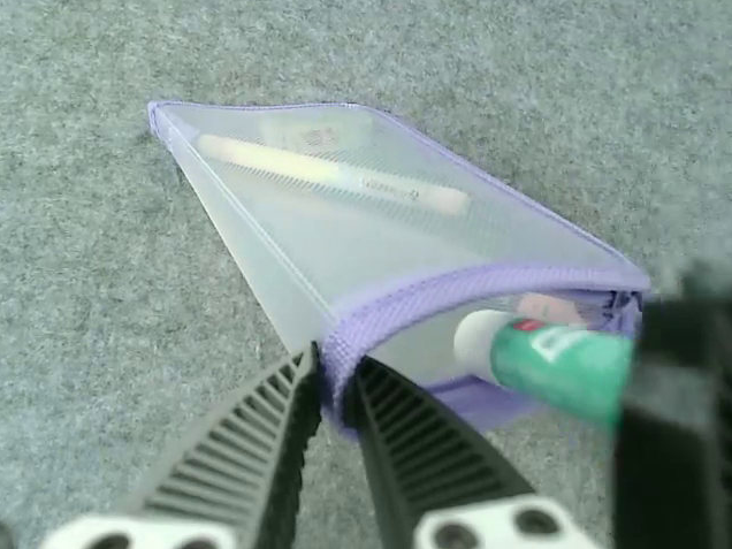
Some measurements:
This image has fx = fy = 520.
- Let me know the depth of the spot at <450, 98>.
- 328 mm, roughly.
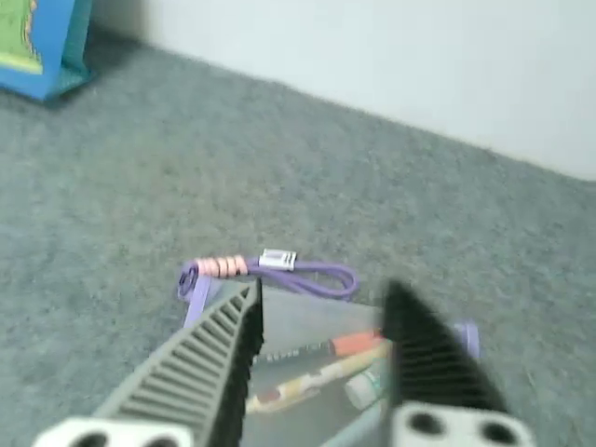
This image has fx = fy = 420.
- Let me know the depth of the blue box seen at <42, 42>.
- 405 mm, roughly.
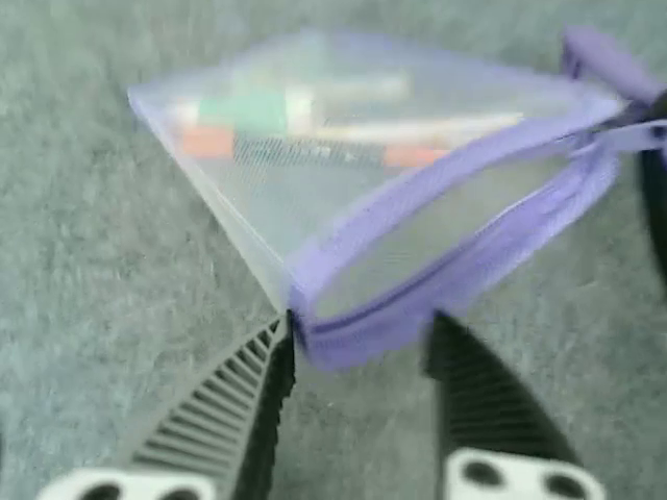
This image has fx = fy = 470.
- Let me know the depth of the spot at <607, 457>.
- 325 mm, roughly.
